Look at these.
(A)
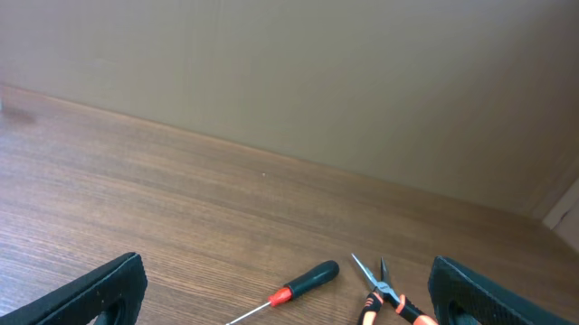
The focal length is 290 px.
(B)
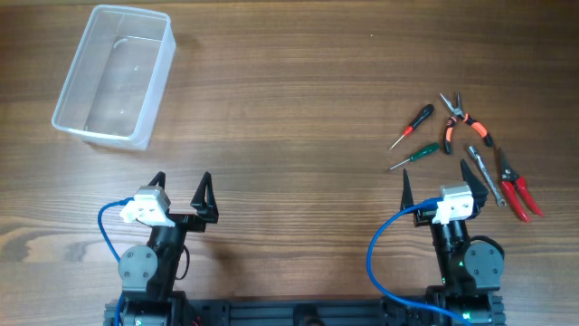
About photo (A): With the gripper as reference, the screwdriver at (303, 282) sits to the right.
